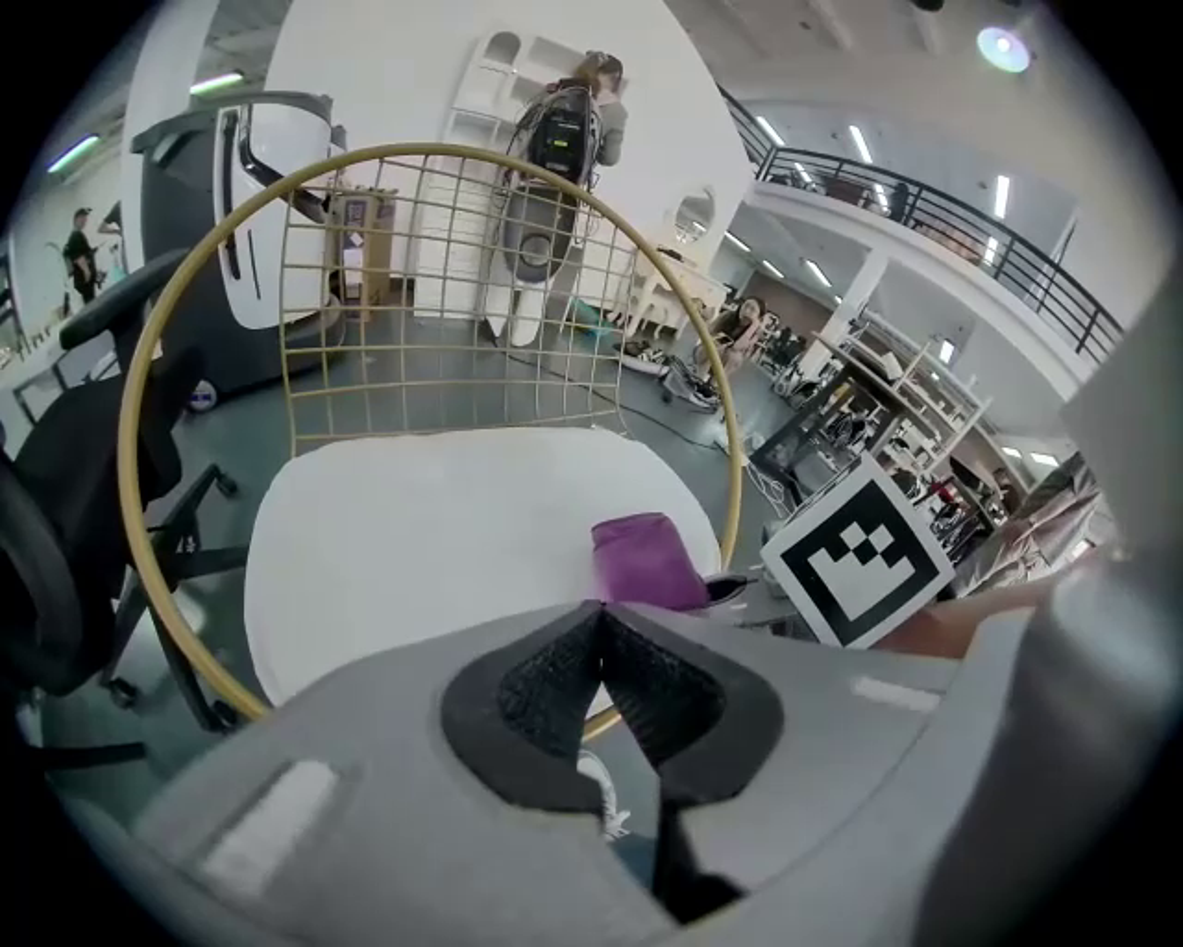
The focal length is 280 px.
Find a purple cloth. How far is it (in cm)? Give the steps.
Location: (642, 561)
Edge pixels: (599, 578), (688, 556)
Size in the image = √((688 − 599)² + (578 − 556)²) = 92 px
Real size ≈ 7.1 cm
Depth = focal length × real size / size in the image = 280 × 7.1 / 92 = 21.6 cm
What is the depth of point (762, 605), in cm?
13.6
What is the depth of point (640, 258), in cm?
206.2
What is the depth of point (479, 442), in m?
0.291
